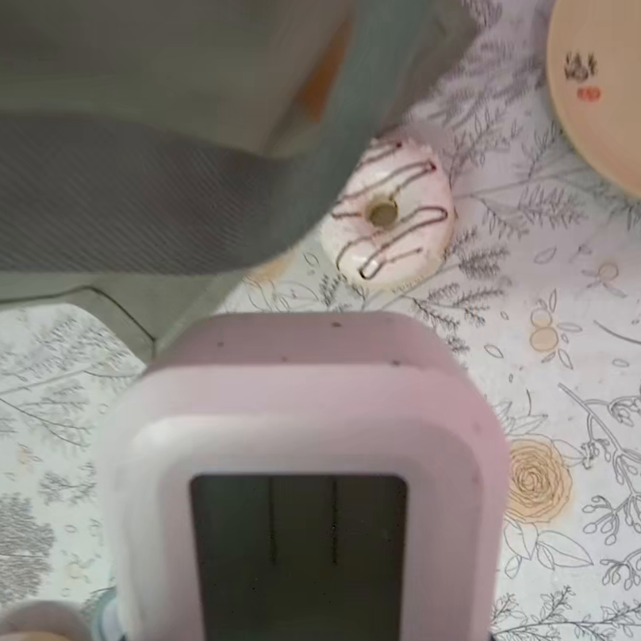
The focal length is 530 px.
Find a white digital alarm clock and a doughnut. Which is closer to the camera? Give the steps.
White digital alarm clock: at (305, 454), depth ≈ 6.7 cm
Doughnut: at (390, 223), depth ≈ 25.7 cm
Depths: 6.7 < 25.7
Answer: white digital alarm clock
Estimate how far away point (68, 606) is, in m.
0.32
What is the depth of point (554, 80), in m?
0.26
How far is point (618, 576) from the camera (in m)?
0.25
